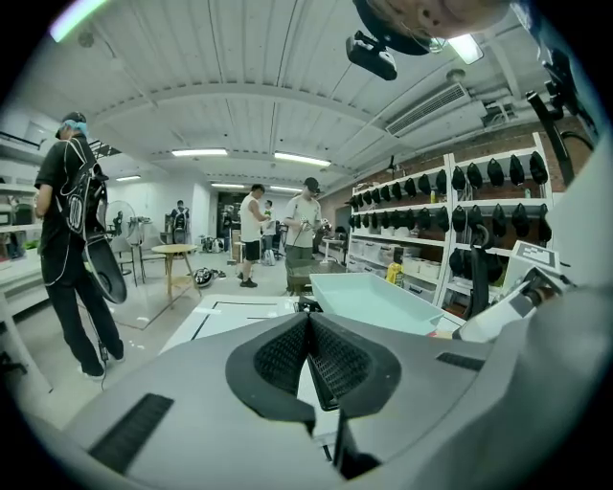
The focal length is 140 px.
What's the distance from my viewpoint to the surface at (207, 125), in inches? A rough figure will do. It's about 84 in away.
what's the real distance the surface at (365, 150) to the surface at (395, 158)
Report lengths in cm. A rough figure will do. About 76 cm, straight-line.
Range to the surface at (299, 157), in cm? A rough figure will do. That's 300 cm.
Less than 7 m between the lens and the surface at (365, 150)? Yes.
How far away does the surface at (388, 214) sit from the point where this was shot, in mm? Around 2188 mm.
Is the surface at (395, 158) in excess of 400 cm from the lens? No.
